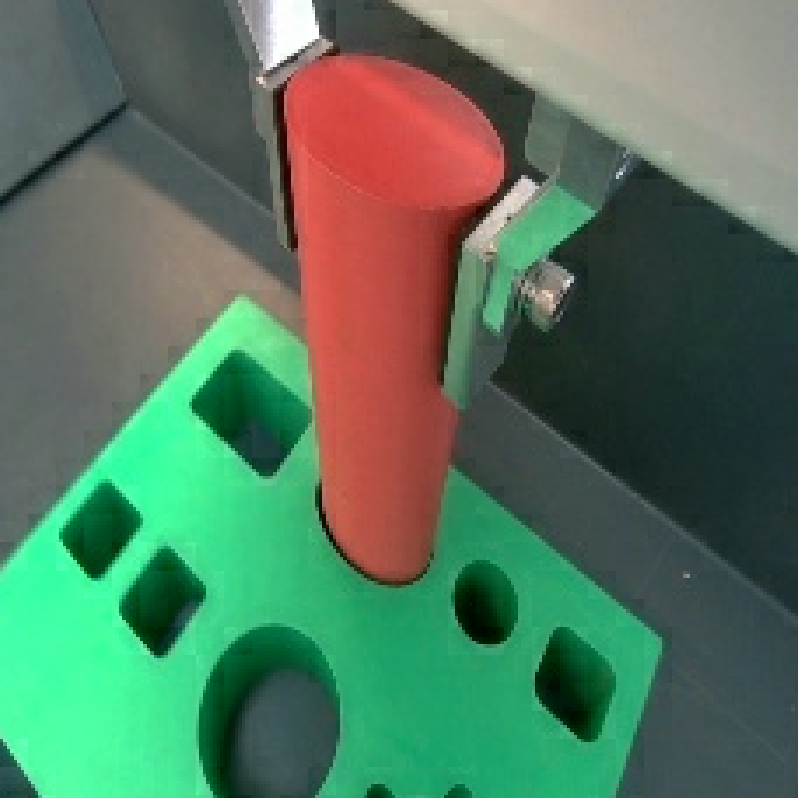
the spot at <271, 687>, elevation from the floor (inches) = 0
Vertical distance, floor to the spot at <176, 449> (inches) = 2
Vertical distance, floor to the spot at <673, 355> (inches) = 3
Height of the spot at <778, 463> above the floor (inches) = 2
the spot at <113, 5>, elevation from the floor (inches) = 2
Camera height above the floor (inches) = 10
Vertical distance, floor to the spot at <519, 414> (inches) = 0
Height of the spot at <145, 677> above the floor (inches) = 2
